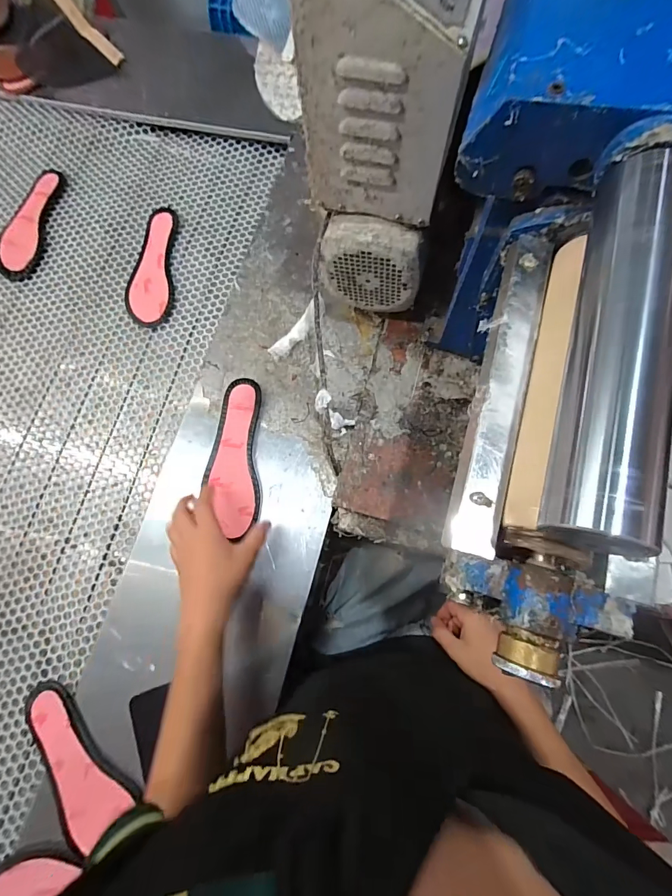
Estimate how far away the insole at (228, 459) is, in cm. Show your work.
Opposite edges: (232, 381), (231, 541)
Physical span ≈ 22.7 cm
Apparent span = sqrt((232 - 231)^2 + (541 - 381)^2) = 160 px
Focal length ≈ 390 px
Depth = focal length * physical span / apparent span = 390 * 22.7 / 160 = 55.3 cm
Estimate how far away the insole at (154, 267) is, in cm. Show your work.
Opposite edges: (156, 210), (149, 327)
Physical span ≈ 20.5 cm
Apparent span = sqrt((156 - 149)^2 + (327 - 210)^2) = 117 px
Depth = focal length * physical span / apparent span = 390 * 20.5 / 117 = 68.3 cm
